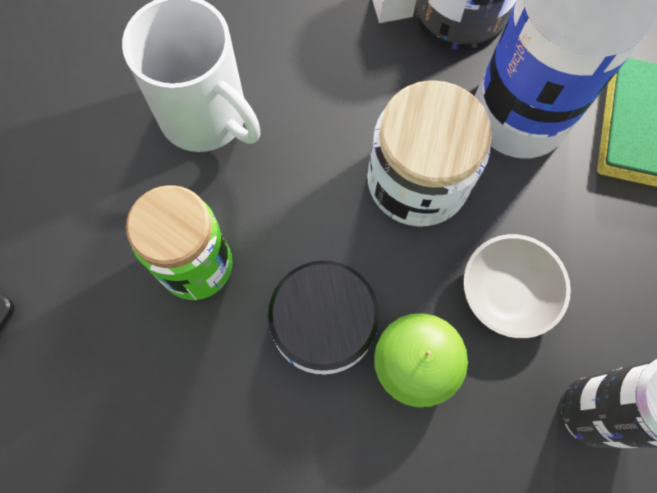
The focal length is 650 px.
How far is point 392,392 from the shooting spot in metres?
0.470

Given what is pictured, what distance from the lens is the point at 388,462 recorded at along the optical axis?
1.618ft

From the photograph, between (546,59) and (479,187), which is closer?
(546,59)

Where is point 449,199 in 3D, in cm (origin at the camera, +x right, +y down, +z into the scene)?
(9.1, -3.6, 48.9)

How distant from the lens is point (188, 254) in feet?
1.407

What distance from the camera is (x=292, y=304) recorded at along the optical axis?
0.493m

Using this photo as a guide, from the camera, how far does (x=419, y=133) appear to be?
468mm

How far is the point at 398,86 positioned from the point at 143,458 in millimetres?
380

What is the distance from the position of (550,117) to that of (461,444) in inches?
10.23

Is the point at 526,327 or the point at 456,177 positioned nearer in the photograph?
the point at 456,177

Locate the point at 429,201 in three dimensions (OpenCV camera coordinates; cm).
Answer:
(7.6, -3.4, 48.8)

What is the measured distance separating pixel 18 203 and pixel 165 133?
0.138 meters

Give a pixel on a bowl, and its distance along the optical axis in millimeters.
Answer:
(516, 286), 530 millimeters

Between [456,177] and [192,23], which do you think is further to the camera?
[192,23]

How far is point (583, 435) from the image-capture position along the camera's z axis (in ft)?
1.564

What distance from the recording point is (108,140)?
0.570 metres

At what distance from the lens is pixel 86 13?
608 millimetres

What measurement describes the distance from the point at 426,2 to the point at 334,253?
0.234m
